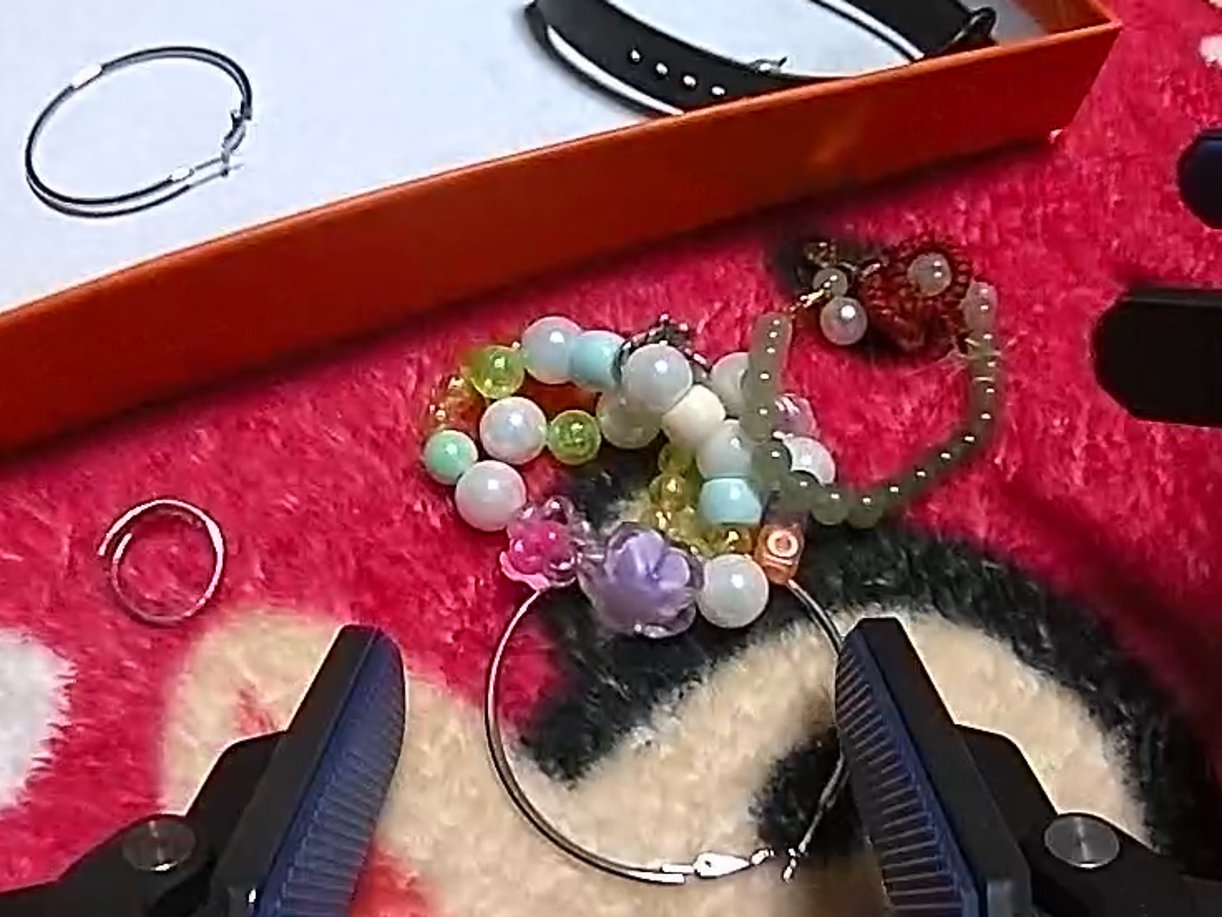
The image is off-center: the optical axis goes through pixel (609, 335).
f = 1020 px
What would the coordinates of the purple bead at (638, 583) be in the camera's reference frame (x right, y down, z forward), in cm?
=> (0.3, 2.6, 12.9)
